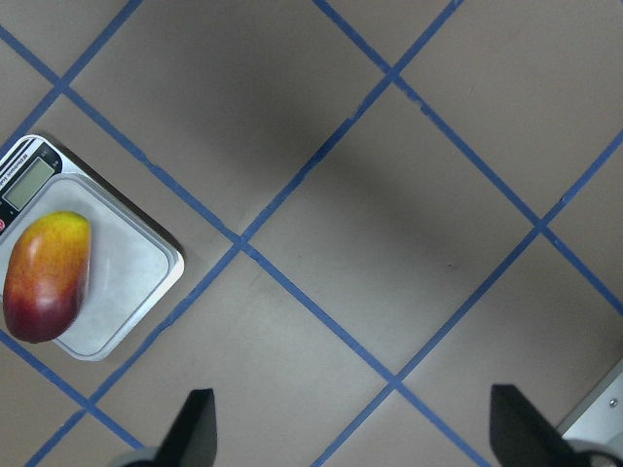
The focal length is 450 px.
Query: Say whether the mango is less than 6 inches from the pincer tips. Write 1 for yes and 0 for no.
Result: 0
